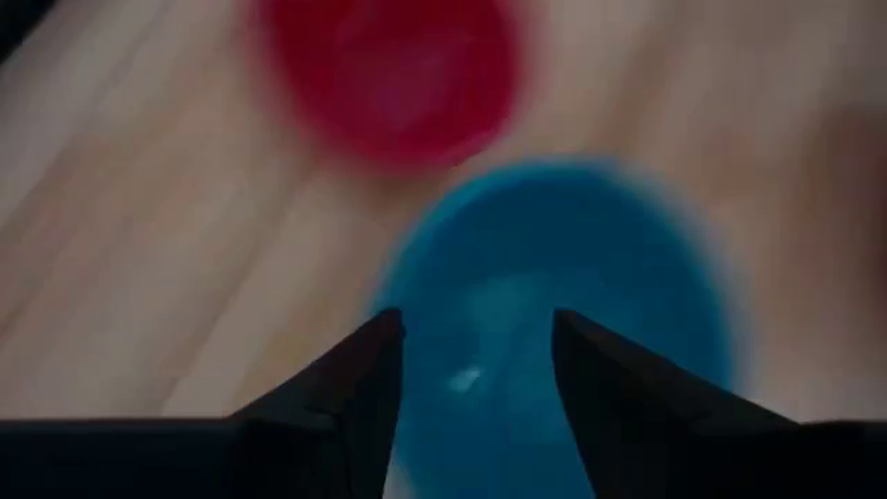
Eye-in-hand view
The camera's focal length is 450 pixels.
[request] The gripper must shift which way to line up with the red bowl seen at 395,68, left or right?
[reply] left
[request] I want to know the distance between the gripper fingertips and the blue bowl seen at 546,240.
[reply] roughly 114 mm
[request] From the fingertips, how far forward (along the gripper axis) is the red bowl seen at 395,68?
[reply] roughly 152 mm
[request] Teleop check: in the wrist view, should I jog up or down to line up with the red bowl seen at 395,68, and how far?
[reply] 67 mm up
